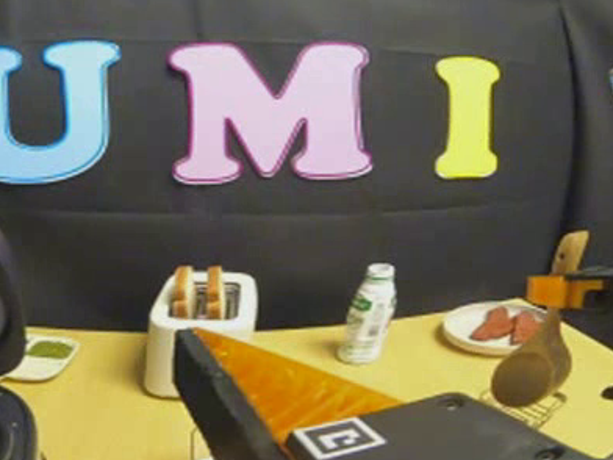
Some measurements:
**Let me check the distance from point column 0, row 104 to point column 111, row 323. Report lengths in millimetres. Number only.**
509

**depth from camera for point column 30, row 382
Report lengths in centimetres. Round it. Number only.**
59

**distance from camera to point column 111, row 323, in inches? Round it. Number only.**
35

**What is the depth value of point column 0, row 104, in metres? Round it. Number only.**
0.71

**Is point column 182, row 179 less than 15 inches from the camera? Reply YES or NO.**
NO

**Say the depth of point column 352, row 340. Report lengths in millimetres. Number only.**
714

